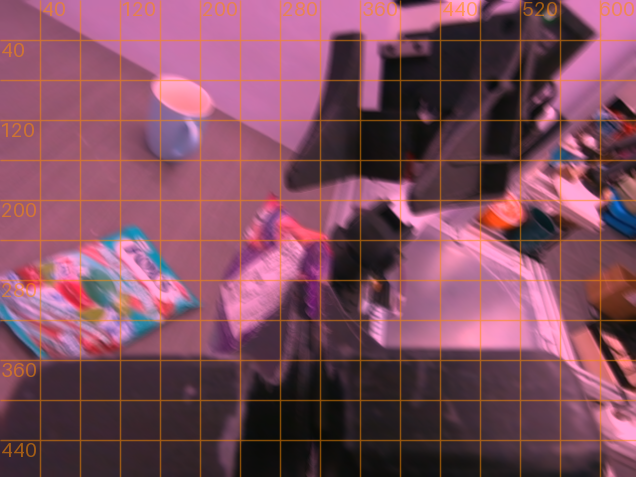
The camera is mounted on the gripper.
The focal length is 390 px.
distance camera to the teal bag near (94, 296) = 39 cm
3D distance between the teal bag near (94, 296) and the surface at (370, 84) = 56 cm
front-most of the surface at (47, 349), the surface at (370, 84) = the surface at (47, 349)
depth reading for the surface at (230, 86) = 74 cm
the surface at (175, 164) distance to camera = 60 cm
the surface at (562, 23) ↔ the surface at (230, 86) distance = 61 cm
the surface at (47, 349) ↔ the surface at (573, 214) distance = 142 cm
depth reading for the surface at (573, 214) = 126 cm
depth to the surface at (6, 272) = 40 cm
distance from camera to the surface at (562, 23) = 25 cm
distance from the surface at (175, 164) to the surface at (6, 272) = 27 cm
